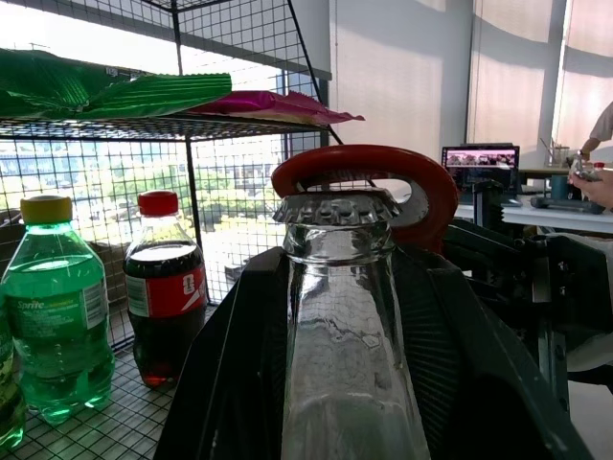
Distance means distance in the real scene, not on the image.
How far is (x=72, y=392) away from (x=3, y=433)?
0.04 metres

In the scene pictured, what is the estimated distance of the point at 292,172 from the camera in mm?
90

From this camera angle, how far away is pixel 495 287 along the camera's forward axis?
0.516 ft

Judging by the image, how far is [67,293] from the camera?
0.26m

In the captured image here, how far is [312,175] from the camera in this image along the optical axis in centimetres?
9.1

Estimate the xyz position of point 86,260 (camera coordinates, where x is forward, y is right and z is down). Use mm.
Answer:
(277, -164, 22)

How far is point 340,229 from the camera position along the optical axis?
0.268 ft

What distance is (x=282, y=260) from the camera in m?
0.09

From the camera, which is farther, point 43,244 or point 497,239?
point 43,244

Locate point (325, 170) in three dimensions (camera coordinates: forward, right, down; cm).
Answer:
(8.9, 0.4, -1.4)

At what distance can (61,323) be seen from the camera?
257 millimetres

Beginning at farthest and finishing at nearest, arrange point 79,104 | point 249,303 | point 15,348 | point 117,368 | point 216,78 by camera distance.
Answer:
1. point 117,368
2. point 15,348
3. point 216,78
4. point 79,104
5. point 249,303

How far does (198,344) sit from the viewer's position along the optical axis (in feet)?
0.21

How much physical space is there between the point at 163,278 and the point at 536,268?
0.25 m

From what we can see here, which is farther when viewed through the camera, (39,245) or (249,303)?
(39,245)

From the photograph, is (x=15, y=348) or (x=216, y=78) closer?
(x=216, y=78)

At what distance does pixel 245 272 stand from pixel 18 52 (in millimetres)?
124

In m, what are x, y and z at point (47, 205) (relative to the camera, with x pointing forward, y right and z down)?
(0.255, -0.178, -0.017)

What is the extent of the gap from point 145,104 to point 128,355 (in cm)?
29.5

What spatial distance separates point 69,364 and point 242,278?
26.3 centimetres

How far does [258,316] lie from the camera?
68 mm

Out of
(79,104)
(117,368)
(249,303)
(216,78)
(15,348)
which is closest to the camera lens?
(249,303)

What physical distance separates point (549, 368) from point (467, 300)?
10.6 cm
